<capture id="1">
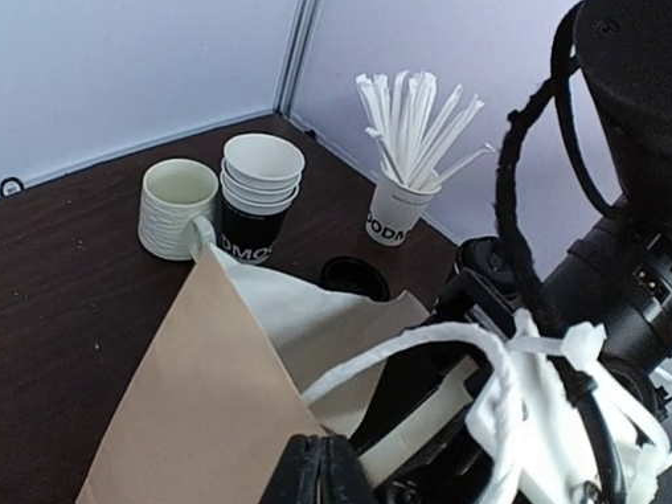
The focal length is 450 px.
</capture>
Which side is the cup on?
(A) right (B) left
(B)

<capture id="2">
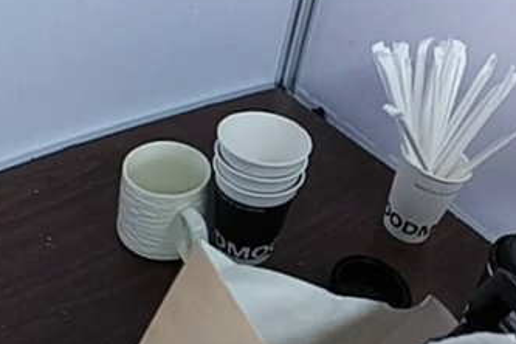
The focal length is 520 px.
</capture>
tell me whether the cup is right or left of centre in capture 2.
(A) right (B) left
(B)

